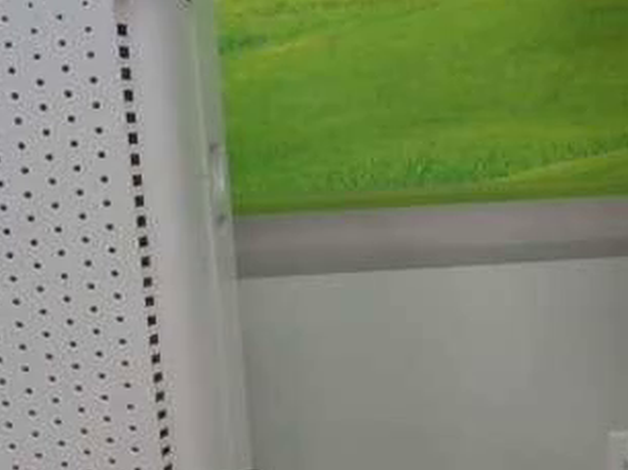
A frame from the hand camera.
From the camera's viewpoint, the farther of the spot at pixel x=206, y=378 and the spot at pixel x=372, y=208 is the spot at pixel x=372, y=208.
Judging by eye, the spot at pixel x=536, y=438 is 871 millimetres from the camera.
The distance between the lens and the spot at pixel x=126, y=115 is 434 millimetres.
In the comparison between the spot at pixel x=427, y=425 and the spot at pixel x=40, y=241, the closer to the camera is the spot at pixel x=40, y=241.
Looking through the camera, the spot at pixel x=52, y=109 is about 423 millimetres away.
